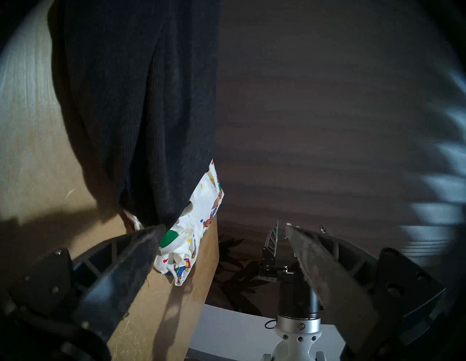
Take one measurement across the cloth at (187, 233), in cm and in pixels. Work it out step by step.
Physical size: about 21.8 cm
Edges: (166, 273), (217, 177)
Apparent size = sqrt((217 - 166)^2 + (273 - 177)^2) = 109 px
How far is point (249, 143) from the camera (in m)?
0.995
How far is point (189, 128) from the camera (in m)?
0.161
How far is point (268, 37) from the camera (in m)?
0.723
